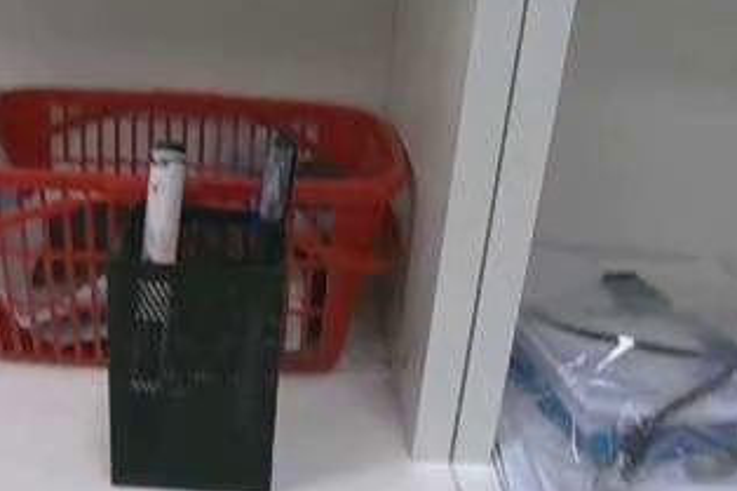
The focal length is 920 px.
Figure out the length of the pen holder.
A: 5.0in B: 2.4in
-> A
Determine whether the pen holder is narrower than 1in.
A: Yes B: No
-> B
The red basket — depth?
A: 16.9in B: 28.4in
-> A
